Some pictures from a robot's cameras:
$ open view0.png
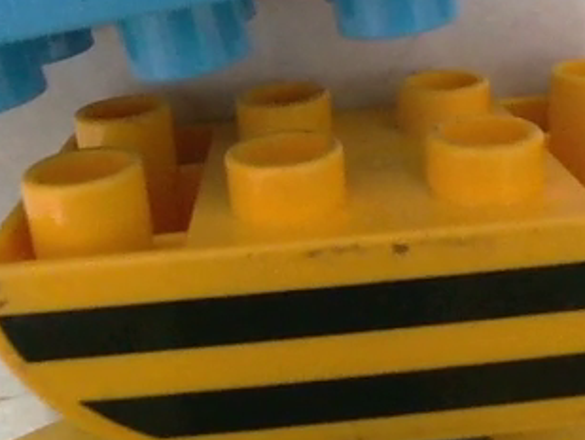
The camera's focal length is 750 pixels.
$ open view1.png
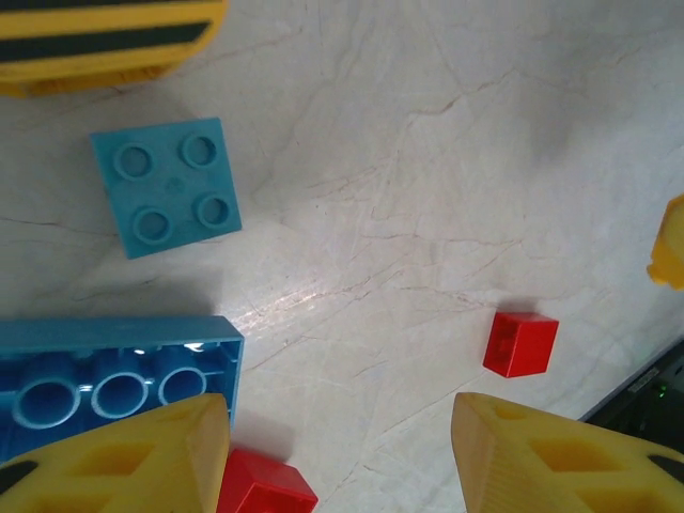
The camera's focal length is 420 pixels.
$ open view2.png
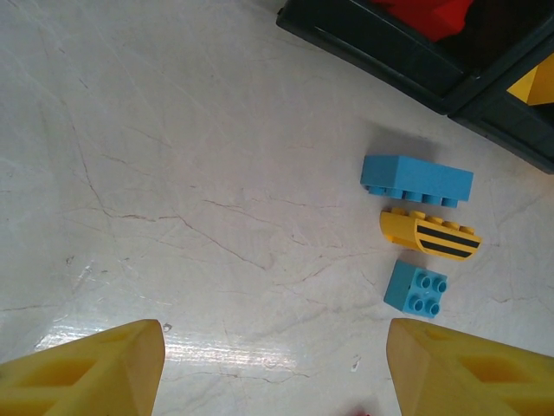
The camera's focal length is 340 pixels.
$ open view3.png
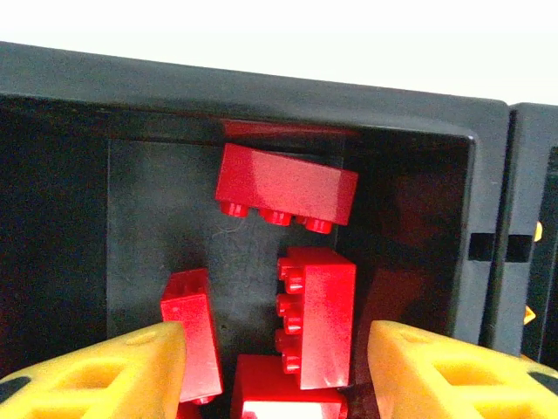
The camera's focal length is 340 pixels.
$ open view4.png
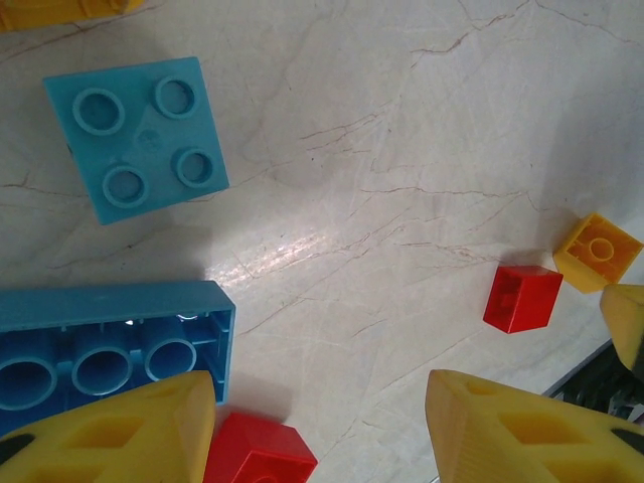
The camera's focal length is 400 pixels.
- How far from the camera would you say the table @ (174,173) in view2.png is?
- 17.5 centimeters
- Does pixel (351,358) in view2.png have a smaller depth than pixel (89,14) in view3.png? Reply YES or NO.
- NO
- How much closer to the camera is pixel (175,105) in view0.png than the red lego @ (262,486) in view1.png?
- 5.7 centimeters
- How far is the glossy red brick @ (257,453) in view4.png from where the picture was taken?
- 12.6 centimeters
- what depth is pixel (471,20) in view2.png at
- 19.4 centimeters
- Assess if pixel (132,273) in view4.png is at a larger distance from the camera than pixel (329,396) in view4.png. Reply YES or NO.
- NO
